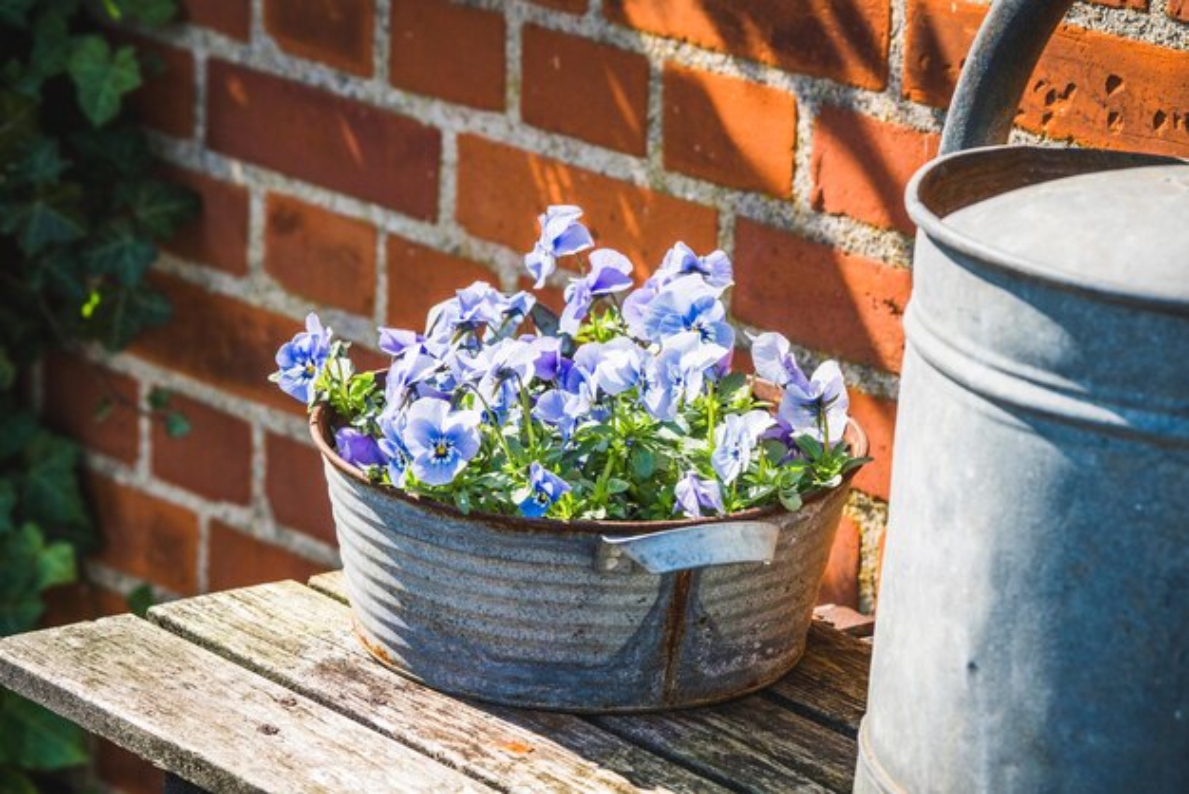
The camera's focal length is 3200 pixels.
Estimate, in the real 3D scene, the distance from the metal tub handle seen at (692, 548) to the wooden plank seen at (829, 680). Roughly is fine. They're about 0.2 m apart.
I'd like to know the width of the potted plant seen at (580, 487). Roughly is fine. I'd estimate 0.3 m.
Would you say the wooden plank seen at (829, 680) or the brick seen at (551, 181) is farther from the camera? I think the brick.
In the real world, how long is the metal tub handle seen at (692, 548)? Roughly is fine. Maybe 0.1 m.
